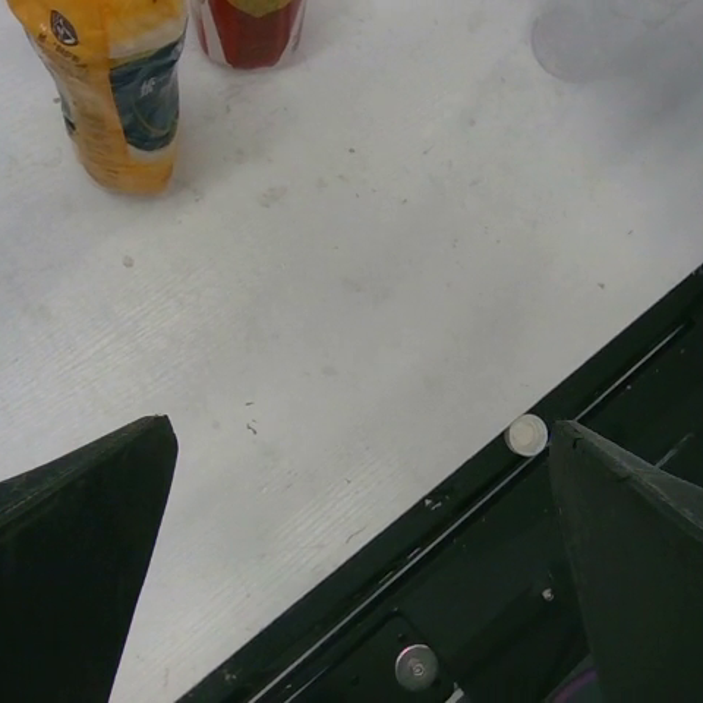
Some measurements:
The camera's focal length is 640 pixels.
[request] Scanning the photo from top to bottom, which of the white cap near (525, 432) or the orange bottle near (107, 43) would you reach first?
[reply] the orange bottle
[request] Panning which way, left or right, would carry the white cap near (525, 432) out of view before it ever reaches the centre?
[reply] left
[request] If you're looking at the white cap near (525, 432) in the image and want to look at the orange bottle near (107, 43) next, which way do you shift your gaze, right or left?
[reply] left
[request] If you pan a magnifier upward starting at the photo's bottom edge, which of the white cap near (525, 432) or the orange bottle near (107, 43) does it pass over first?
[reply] the white cap
